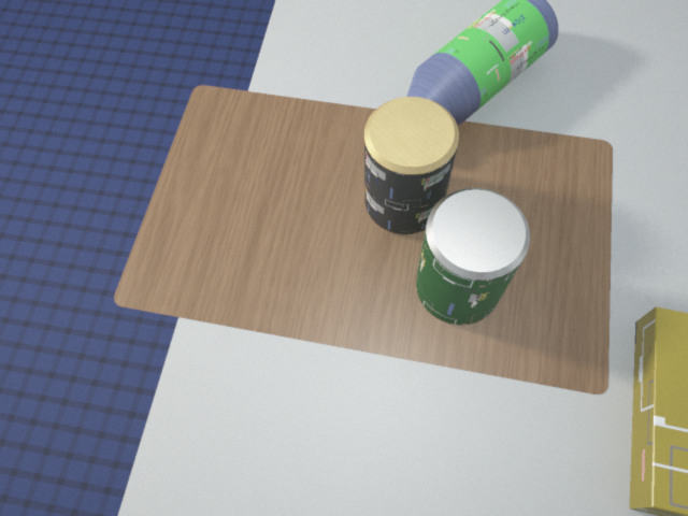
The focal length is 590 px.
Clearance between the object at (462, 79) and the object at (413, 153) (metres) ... 0.009
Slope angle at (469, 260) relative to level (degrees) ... 0
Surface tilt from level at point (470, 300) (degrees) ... 90
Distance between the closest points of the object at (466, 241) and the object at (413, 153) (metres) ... 0.023
